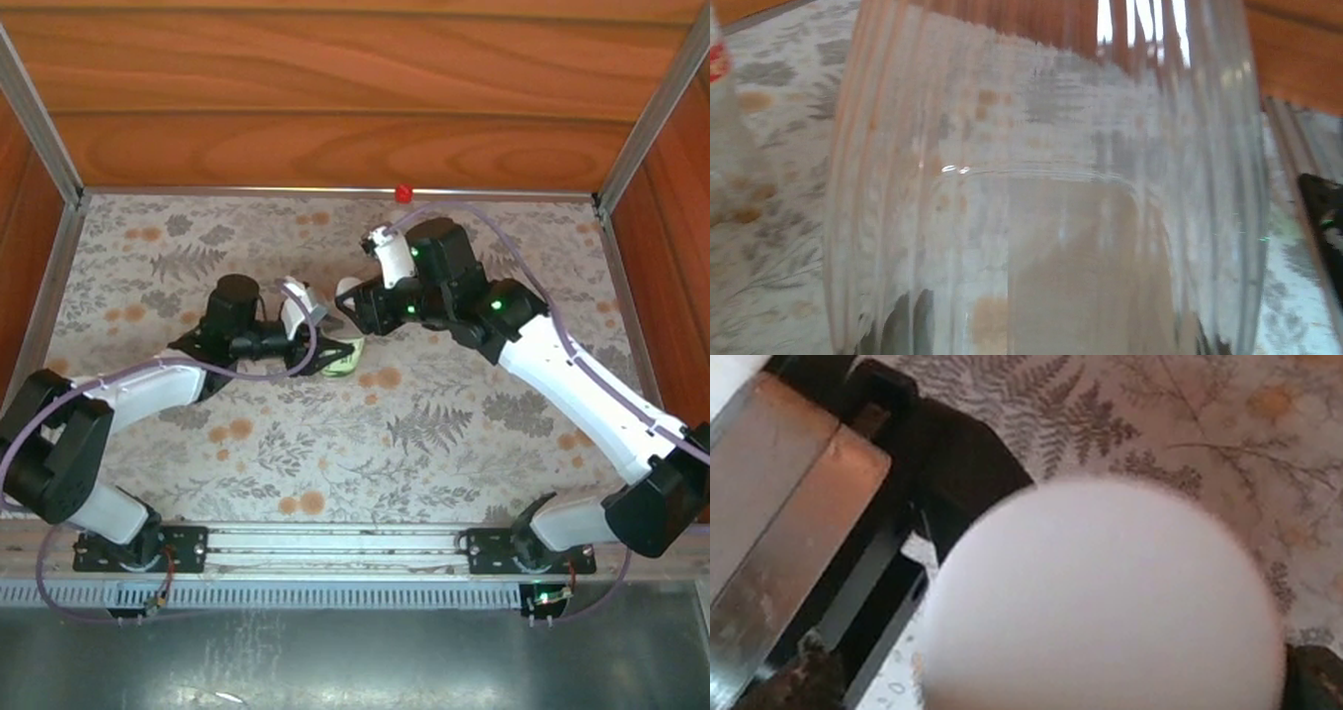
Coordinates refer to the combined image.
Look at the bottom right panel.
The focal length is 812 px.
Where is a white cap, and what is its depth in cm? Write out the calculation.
Position in the image: (1101, 673)
Opposite edges: (920, 693), (1281, 693)
Apparent size = 1281 - 920 = 361 px
Real size ≈ 3.6 cm
Depth = focal length * real size / apparent size = 812 * 3.6 / 361 = 8.1 cm
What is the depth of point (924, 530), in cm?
18.7
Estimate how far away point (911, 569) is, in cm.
20.6
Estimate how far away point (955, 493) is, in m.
0.172
